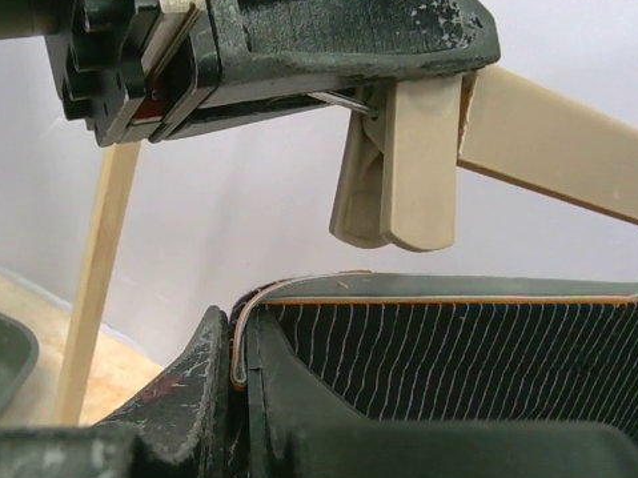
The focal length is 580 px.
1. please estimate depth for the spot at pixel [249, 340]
Along the camera's viewing axis, the spot at pixel [249, 340] is 0.116m out.
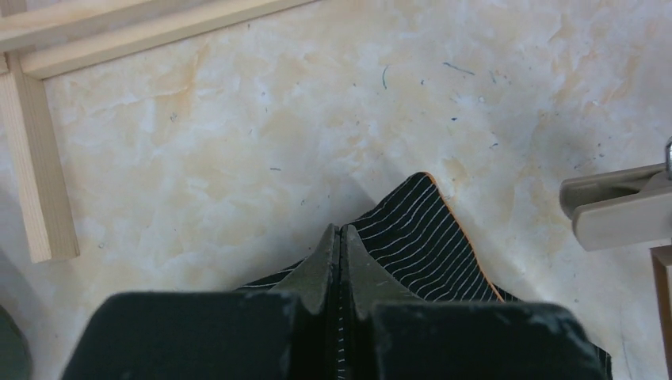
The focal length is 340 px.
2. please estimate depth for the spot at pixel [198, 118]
Along the camera's viewing axis, the spot at pixel [198, 118] is 0.244m out.
